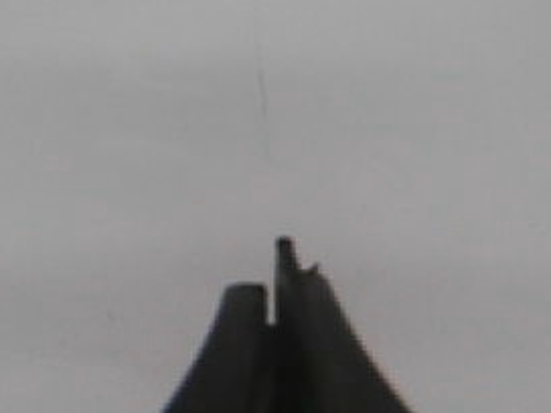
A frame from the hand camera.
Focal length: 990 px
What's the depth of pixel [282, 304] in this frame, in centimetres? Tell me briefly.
From where the picture was taken, pixel [282, 304] is about 11 centimetres away.
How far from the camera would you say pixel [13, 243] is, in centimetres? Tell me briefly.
The camera sees pixel [13, 243] at a depth of 32 centimetres.
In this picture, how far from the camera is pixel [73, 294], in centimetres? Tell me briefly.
From where the picture was taken, pixel [73, 294] is about 33 centimetres away.
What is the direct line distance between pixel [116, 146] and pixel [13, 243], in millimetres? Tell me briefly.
Pixel [116, 146] and pixel [13, 243] are 46 millimetres apart.
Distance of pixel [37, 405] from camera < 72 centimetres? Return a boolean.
true
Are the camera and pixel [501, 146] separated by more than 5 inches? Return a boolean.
true
